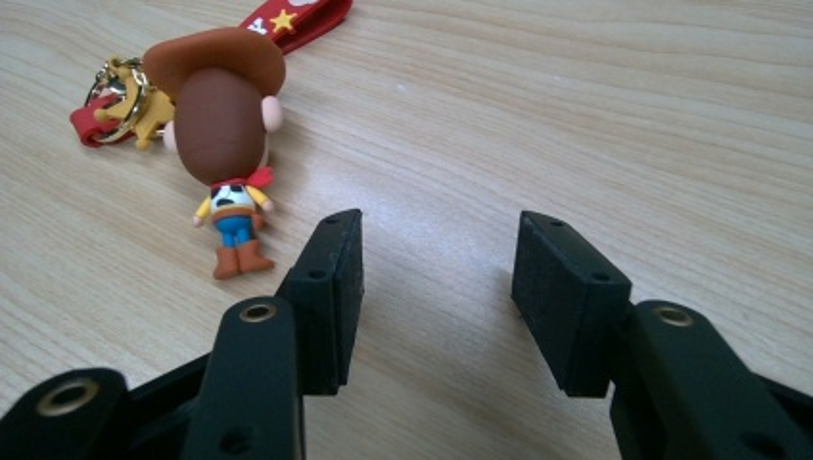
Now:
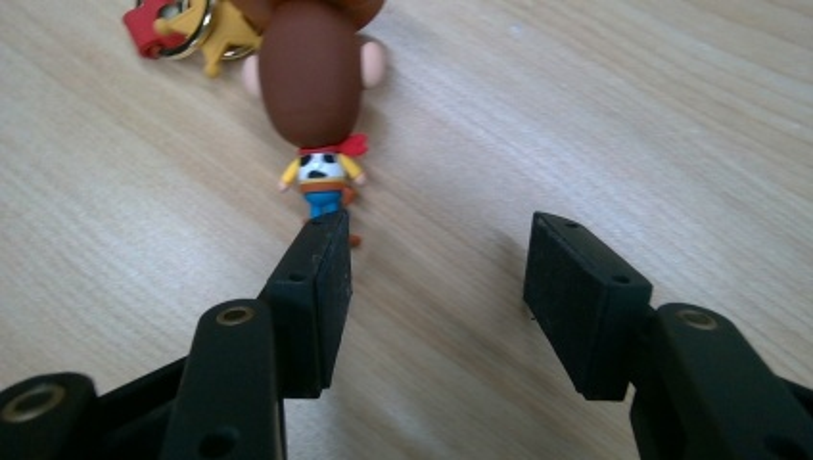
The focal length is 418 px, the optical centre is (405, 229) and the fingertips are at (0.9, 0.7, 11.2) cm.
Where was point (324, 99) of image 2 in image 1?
[227, 134]
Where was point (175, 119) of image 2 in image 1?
[108, 190]
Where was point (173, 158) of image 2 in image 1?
[103, 220]
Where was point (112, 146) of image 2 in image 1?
[46, 219]
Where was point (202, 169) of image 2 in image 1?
[129, 226]
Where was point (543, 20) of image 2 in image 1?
[423, 77]
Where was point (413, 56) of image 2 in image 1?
[317, 116]
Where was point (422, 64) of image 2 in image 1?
[326, 120]
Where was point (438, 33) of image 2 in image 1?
[337, 97]
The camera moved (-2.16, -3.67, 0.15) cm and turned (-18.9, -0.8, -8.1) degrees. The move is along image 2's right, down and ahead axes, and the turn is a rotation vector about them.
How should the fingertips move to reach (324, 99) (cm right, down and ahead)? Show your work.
Same point in image 1: (227, 134)
Lens distortion: small
Corrected for the turn = (227, 134) rotated by (18.9, 0.8, 8.1) degrees = (235, -57)
Disparity in y = -57 - 99 = -156 px
Pixels from centre = -57 - 229 = -286 px
Depth = (focal length * move down - pixels from centre * move ahead) / disparity = (418 * (-3.67) - (-286) * 0.15) / (-156) = (-1534.06 - (-42.9)) / (-156) = -1491.16 / (-156) = 9.6 cm
Right of the camera = (x - centre x) * depth / focal length = (324 - 405) * 9.6 / 418 = -1.9 cm
Down from the camera = (y - centre y) * depth / focal length = (99 - 229) * 9.6 / 418 = -3.0 cm
From the fingertips = (right, down, depth) - fingertips = (-1.9, -3.0, 9.6) - (0.9, 0.7, 11.2) = (-2.8, -3.7, -1.6) cm
If I closed now, would that point be between the fingertips? no
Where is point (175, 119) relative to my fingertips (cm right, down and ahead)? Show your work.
Same point in image 1: (108, 190)
Lens distortion: small
Corrected for the turn = (108, 190) rotated by (18.9, 0.8, 8.1) degrees = (104, -5)
Disparity in y = -5 - 119 = -124 px
Pixels from centre = -5 - 229 = -234 px
Depth = (focal length * move down - pixels from centre * move ahead) / disparity = (418 * (-3.67) - (-234) * 0.15) / (-124) = (-1534.06 - (-35.1)) / (-124) = -1498.96 / (-124) = 12.1 cm
Right of the camera = (x - centre x) * depth / focal length = (175 - 405) * 12.1 / 418 = -6.7 cm
Down from the camera = (y - centre y) * depth / focal length = (119 - 229) * 12.1 / 418 = -3.2 cm
From the fingertips = (right, down, depth) - fingertips = (-6.7, -3.2, 12.1) - (0.9, 0.7, 11.2) = (-7.6, -3.9, 0.9) cm
If I closed now, would that point be between the fingertips? no
